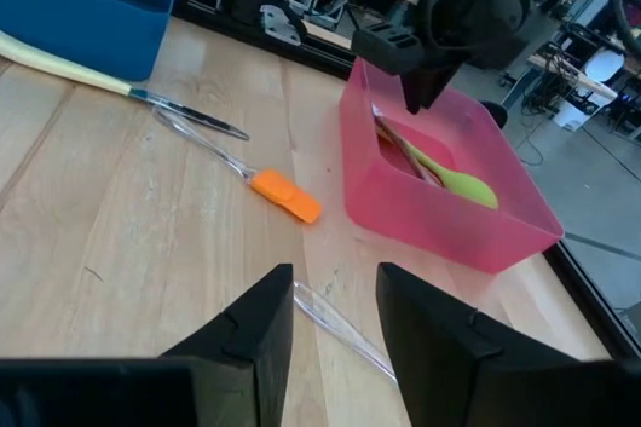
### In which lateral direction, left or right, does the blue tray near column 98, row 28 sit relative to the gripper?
left

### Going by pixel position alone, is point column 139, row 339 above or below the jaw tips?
below

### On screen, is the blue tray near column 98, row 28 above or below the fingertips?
above

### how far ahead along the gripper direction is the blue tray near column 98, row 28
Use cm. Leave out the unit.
24.2

